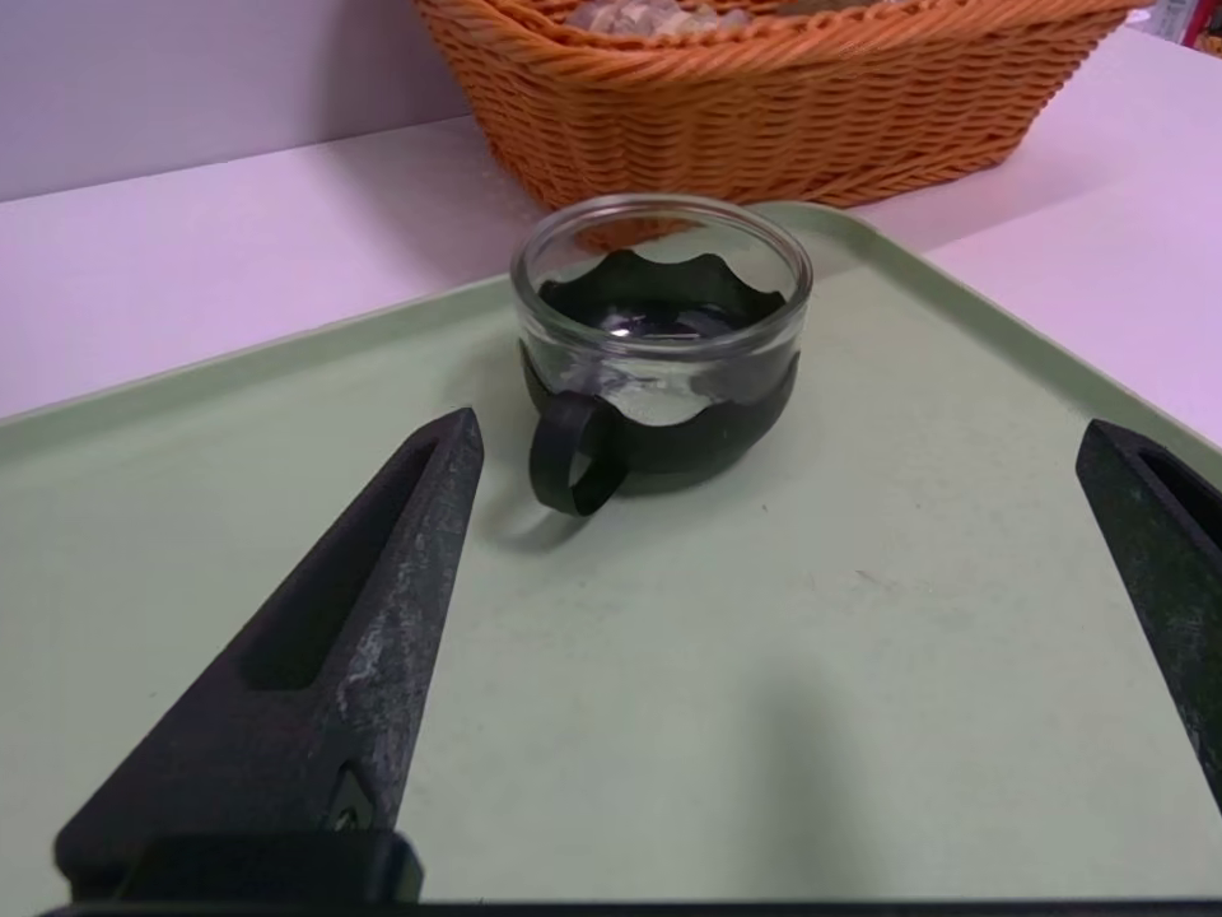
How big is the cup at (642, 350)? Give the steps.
Real size ≈ 7.1 cm
Endpoints: (523, 362), (800, 335)
Size in pixels = √((800 − 523)² + (362 − 335)²) = 278 px
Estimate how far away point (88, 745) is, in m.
0.165
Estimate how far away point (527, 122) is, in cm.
28.8
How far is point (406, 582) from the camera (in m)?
0.088
